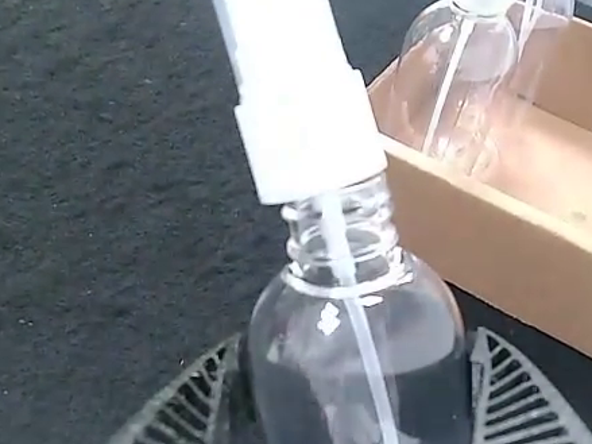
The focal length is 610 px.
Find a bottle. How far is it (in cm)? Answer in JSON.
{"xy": [460, 51], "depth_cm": 21.3}
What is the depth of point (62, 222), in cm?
25.4
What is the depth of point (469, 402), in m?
0.124
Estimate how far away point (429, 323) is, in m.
0.117
